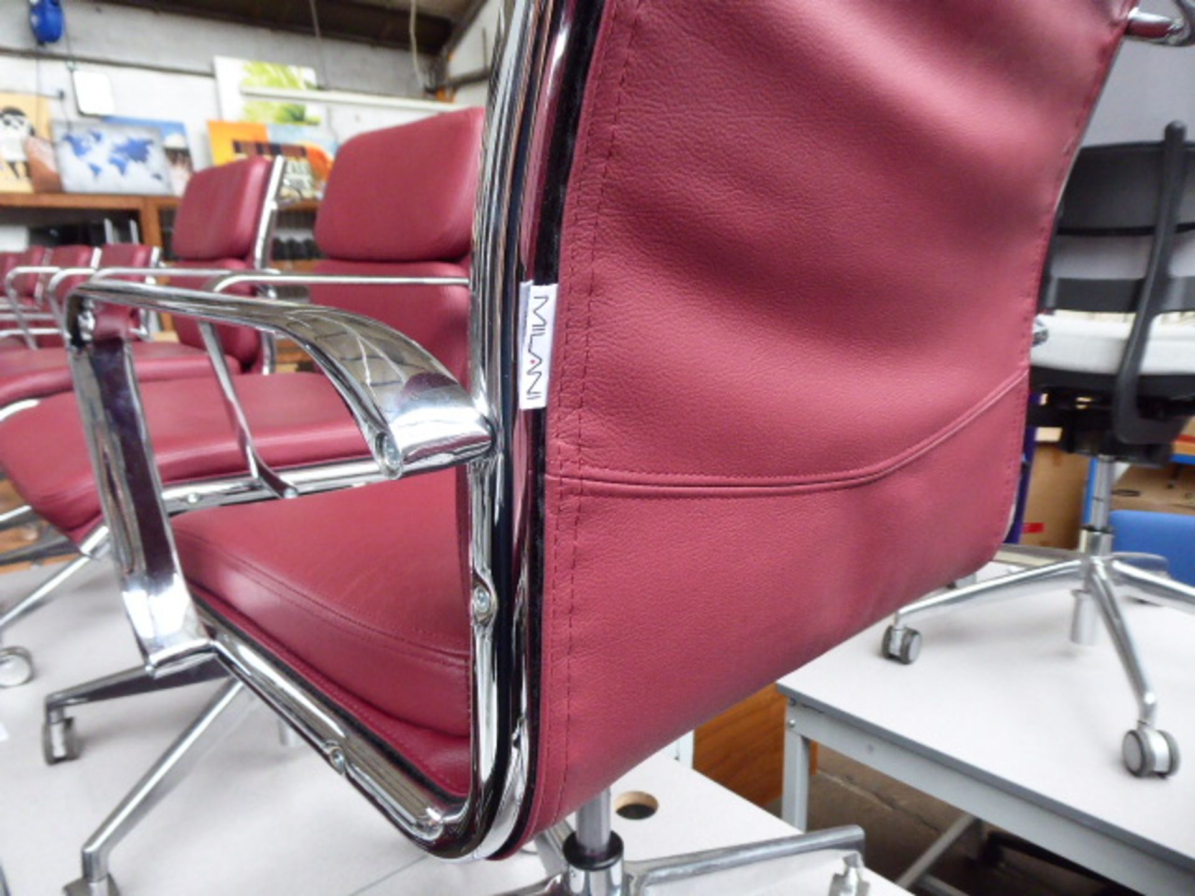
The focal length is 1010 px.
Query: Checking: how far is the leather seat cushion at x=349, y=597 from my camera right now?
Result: 862 mm
